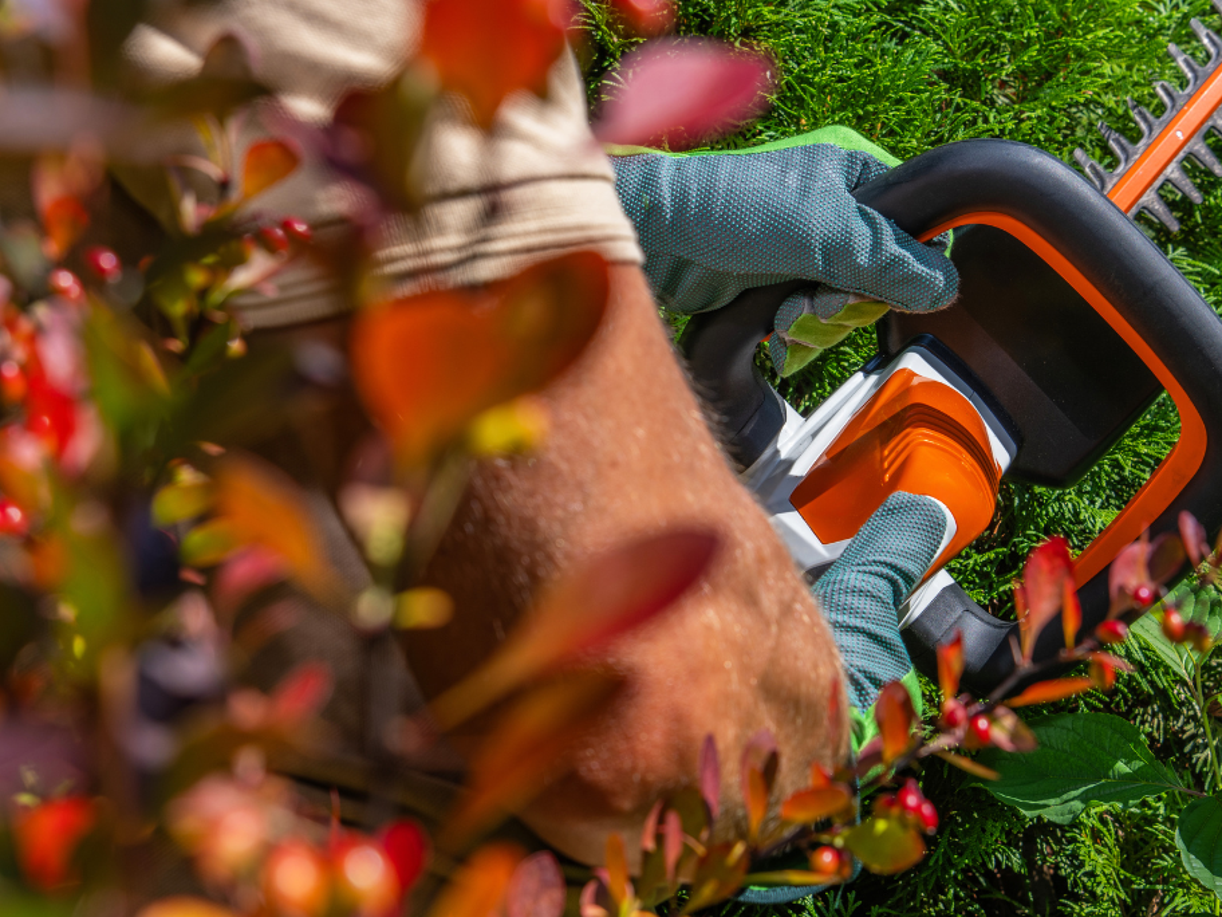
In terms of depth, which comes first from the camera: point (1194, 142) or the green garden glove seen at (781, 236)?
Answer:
The green garden glove seen at (781, 236)
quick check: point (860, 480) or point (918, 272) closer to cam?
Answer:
Point (918, 272)
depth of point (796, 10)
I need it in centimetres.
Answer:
87.7 cm
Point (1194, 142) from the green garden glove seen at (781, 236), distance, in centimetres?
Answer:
32.9 cm
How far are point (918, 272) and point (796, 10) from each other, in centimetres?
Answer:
31.0 cm
